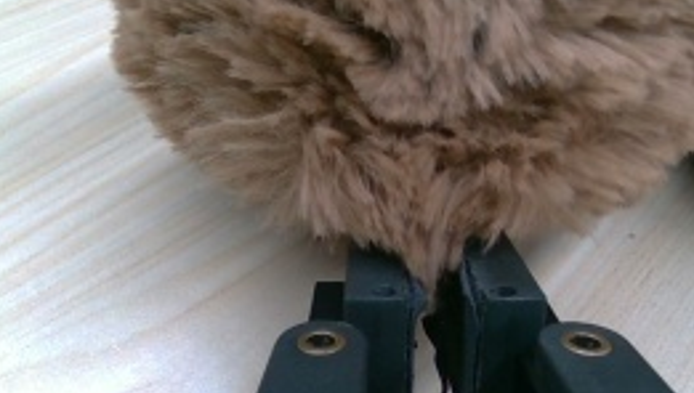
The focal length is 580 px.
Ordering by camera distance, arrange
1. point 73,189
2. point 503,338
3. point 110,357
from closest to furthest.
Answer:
point 503,338, point 110,357, point 73,189

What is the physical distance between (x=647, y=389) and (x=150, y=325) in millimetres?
110

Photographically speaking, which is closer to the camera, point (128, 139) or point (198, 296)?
point (198, 296)

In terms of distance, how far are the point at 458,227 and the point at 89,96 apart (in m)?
0.155

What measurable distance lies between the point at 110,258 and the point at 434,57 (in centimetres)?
10.8

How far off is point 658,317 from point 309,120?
107 mm

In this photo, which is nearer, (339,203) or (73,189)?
(339,203)

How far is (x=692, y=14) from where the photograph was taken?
81 millimetres

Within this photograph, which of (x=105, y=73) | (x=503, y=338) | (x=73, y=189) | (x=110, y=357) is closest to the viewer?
(x=503, y=338)

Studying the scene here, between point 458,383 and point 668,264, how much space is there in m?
0.100

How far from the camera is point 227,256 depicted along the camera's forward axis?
15.1 cm

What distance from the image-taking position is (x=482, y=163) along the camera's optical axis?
86 mm

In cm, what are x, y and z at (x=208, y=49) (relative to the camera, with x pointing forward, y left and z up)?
(8.7, 2.0, 2.2)

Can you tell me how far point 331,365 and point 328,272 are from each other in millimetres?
79

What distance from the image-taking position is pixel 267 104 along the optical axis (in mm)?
89

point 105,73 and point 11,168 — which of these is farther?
point 105,73

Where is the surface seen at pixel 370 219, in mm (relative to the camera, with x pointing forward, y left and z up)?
(88, -4, -4)

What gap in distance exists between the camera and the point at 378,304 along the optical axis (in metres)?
0.079

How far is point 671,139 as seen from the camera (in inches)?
3.50

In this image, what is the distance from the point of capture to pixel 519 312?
7.6 cm

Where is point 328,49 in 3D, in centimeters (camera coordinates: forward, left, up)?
(8.1, 0.2, 2.0)

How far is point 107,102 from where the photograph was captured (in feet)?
0.642

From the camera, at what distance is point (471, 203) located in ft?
0.289
